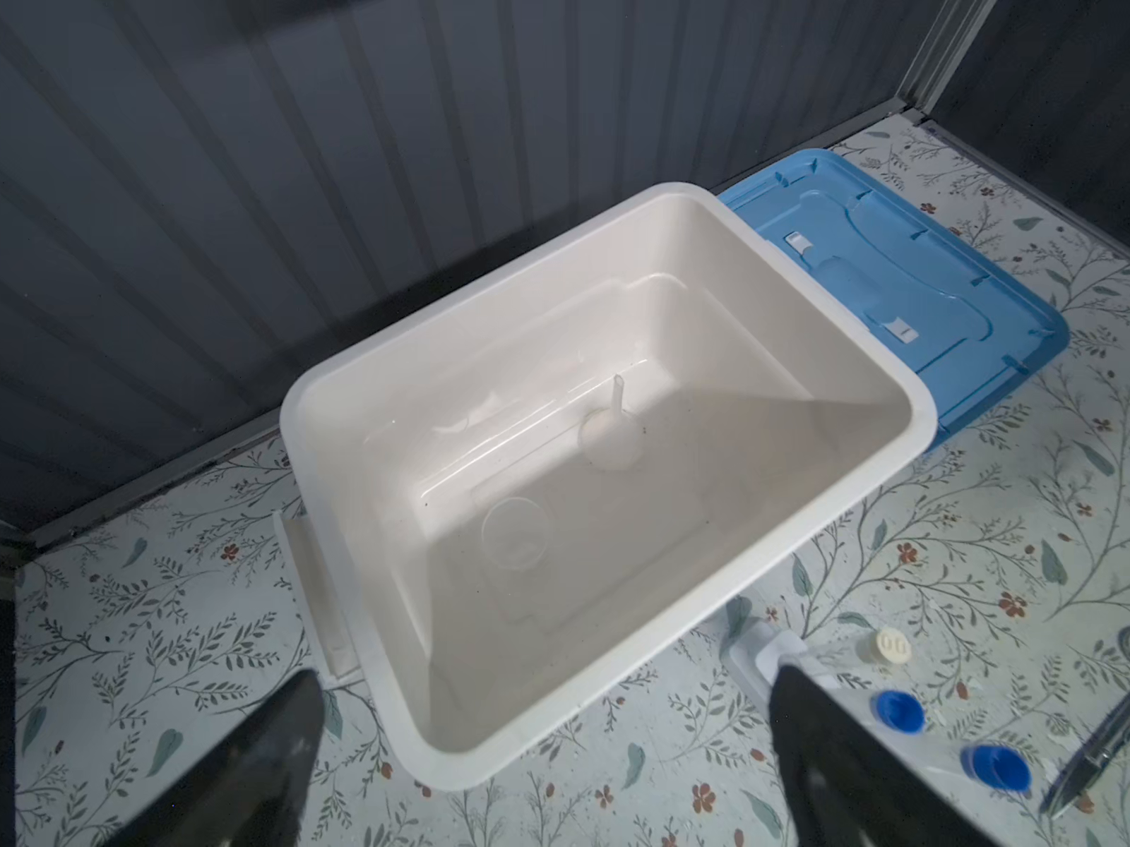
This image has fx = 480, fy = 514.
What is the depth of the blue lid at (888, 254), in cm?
50.6
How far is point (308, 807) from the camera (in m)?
0.348
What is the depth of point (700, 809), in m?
0.329
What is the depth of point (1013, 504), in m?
0.400
